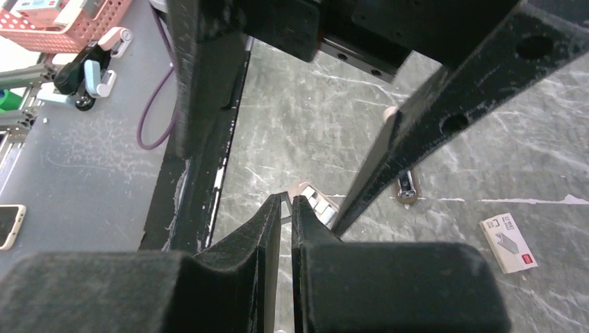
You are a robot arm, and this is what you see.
The surface at (449,304) is how far from the camera? Use inches. Round it. Format: JSON
=> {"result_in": 1}
The surface at (362,174) is how far from the camera? Use inches. Round it. Format: JSON
=> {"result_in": 6}
What's the z-distance of the surface at (442,93) from the camera? Use inches. Round it. Format: JSON
=> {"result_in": 4}
